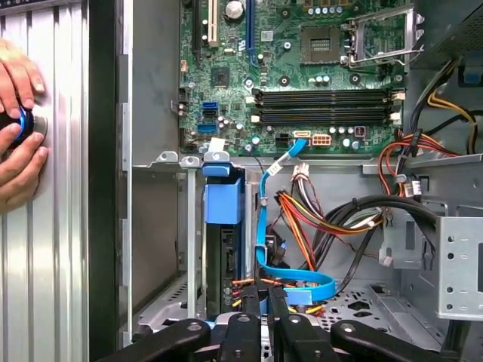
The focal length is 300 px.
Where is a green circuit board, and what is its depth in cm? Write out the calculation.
Position in the image: (300, 39)
Edges: (179, 78), (404, 78)
Size in the image = 404 - 179 = 225 px
True size ≈ 24.5 cm
Depth = focal length · true size / size in the image = 300 · 24.5 / 225 = 32.7 cm
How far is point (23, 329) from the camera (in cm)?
39.7
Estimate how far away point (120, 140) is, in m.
0.196
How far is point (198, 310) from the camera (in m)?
0.208
